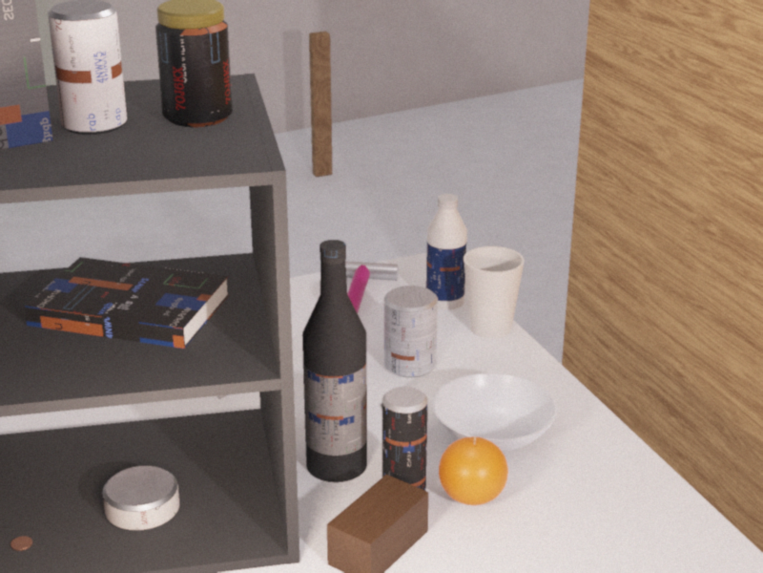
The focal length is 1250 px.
Input: How much more distant from the viewpoint is the surface at (316,151) than the can at pixel (88,66) (meters)?
Output: 2.73 meters.
Input: What's the distance from my viewpoint to the coin at pixel (21,543) (meters)?
Output: 1.40 meters.
Input: What's the 3D distance the can at pixel (88,66) to the bottle at pixel (335,376) (meters)?
Output: 0.46 meters.
Input: Camera distance of the bottle at pixel (335,376) (meters)?
Output: 1.46 meters.
Input: camera distance: the surface at (275,277) less than the surface at (378,372)? Yes or no?
Output: Yes.
Input: From this vantage point, how far off is the surface at (657,32) (meters)?
Output: 1.87 meters.
Input: Please report the distance between the lens and the surface at (732,326). [meters]
Output: 1.83 meters.
